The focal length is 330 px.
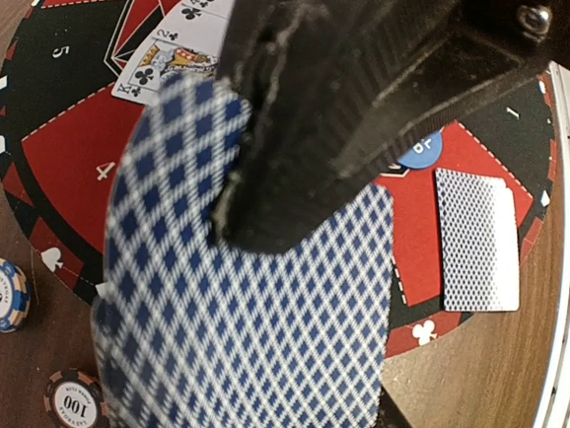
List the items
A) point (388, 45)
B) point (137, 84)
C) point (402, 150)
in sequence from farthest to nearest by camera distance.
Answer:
1. point (137, 84)
2. point (402, 150)
3. point (388, 45)

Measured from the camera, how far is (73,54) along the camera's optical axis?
0.187m

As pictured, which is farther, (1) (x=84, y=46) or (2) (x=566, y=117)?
(2) (x=566, y=117)

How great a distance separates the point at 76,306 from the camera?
0.151 meters

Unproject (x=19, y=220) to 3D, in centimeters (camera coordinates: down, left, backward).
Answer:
(0.3, 15.9, -15.5)

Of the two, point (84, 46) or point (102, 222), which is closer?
point (102, 222)

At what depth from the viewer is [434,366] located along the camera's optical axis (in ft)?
0.541

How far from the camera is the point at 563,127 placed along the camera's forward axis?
0.764 ft

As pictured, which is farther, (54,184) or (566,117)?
(566,117)

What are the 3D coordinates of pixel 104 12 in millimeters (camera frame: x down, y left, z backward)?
(-156, 141, -200)

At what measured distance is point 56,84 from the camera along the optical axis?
7.08 inches

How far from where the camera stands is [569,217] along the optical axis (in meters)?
0.206

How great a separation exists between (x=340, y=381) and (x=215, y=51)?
0.201m

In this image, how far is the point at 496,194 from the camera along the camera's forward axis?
194 millimetres

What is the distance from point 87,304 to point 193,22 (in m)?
0.191

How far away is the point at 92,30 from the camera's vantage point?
0.637 feet

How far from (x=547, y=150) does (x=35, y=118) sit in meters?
0.390

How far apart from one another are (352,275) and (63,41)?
261 millimetres

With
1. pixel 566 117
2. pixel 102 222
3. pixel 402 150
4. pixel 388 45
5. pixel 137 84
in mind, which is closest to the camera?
pixel 388 45

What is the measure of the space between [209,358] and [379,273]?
4.0 cm

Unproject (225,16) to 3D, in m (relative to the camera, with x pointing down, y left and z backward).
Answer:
(-0.138, 0.043, -0.203)

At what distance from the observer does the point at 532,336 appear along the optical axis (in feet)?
0.579

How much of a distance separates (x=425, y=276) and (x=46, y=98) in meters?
0.267
